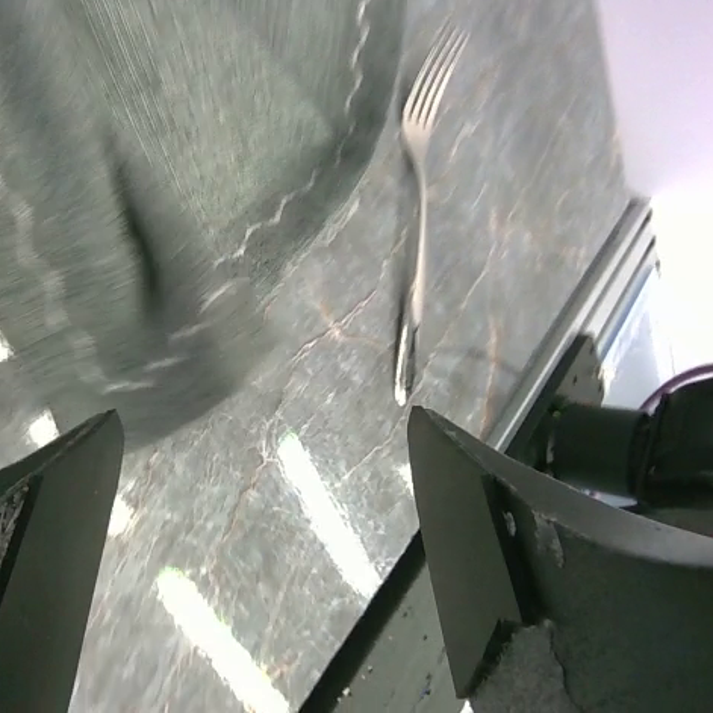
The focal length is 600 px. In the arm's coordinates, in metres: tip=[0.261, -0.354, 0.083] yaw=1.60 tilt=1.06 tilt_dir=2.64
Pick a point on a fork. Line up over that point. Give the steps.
Fork: at (429, 88)
Where the gripper would land: (116, 401)
Error right in the image ~ 0.188 m
Error up in the image ~ 0.159 m
Image right, in the arm's axes = (cos(yaw), sin(yaw)) = (cos(1.60), sin(1.60)) = (-0.029, 1.000)
Image up, in the arm's axes = (-sin(yaw), cos(yaw)) = (-1.000, -0.029)
Move = error right * image right + error up * image up = 0.188 * (-0.029, 1.000) + 0.159 * (-1.000, -0.029) = (-0.164, 0.183) m
Goal = tip + move = (0.261, -0.354) + (-0.164, 0.183) = (0.097, -0.171) m
Length of the move = sqrt((-0.164)**2 + 0.183**2) = 0.246 m
Lined up to begin with (within 0.02 m)? 0.246 >= 0.02, so no
